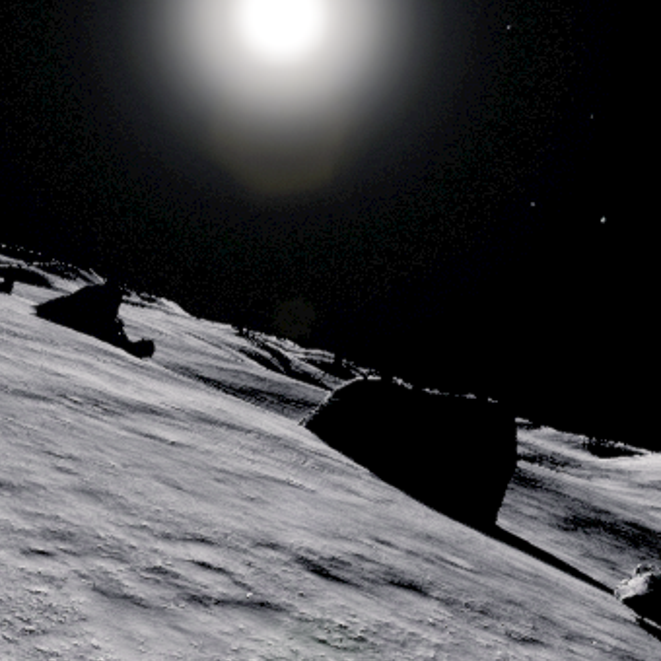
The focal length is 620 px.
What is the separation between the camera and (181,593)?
723cm

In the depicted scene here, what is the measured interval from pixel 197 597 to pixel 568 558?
45755 mm

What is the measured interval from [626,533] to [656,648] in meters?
69.2

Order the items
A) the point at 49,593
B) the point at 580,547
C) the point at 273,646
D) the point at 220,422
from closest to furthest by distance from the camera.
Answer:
the point at 49,593, the point at 273,646, the point at 220,422, the point at 580,547

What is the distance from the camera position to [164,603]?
22.3ft

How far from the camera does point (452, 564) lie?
44.5 feet

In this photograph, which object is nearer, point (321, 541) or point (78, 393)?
point (321, 541)

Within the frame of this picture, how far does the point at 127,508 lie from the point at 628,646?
10.1m

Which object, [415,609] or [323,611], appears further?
[415,609]

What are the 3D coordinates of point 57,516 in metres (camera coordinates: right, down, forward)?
(-3.96, 2.74, 8.54)

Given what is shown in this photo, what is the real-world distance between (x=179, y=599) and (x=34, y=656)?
2.29 meters

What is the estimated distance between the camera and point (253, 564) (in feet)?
29.9

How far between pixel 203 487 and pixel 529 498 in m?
69.1

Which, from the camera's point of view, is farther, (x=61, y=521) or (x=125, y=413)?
(x=125, y=413)

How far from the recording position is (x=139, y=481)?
38.8 feet

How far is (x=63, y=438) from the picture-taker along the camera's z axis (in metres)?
13.4

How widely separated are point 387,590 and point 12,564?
6.07m

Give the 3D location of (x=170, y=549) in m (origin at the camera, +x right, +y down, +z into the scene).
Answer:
(-2.35, 3.24, 8.64)

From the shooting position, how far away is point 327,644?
7.10 meters

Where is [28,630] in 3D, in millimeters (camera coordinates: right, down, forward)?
(-2781, 2784, 5285)

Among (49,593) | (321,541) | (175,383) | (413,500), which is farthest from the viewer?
(175,383)

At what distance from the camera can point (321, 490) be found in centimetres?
1701

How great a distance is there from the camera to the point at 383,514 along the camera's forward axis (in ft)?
54.7
